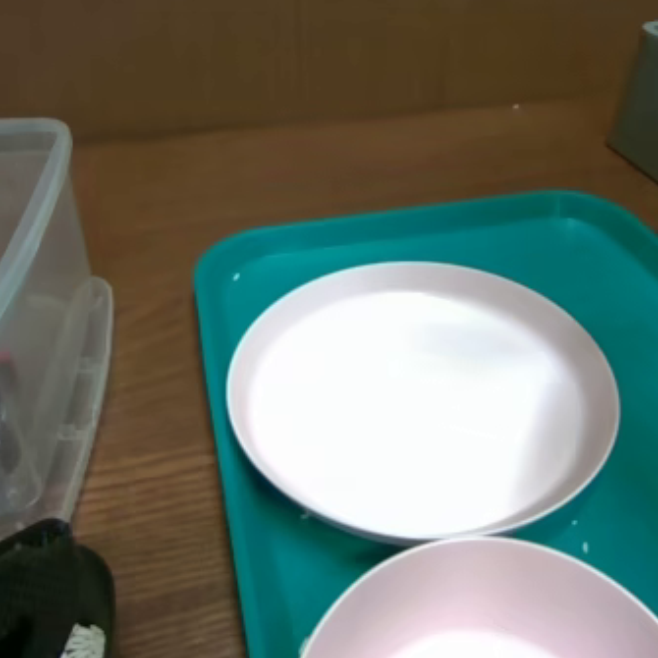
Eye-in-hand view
To line the gripper up with the white bowl seen at [480, 609], it should move 32 millimeters to the right and 107 millimeters down.
With respect to the fingers, the white plate seen at [423, 399] is located on the right.
The fingertips would come level with the white bowl seen at [480, 609] after a forward move of 80 millimeters.
Projected onto the approach axis, the distance from the fingertips to the white plate seen at [423, 399] comes to 200 millimeters.
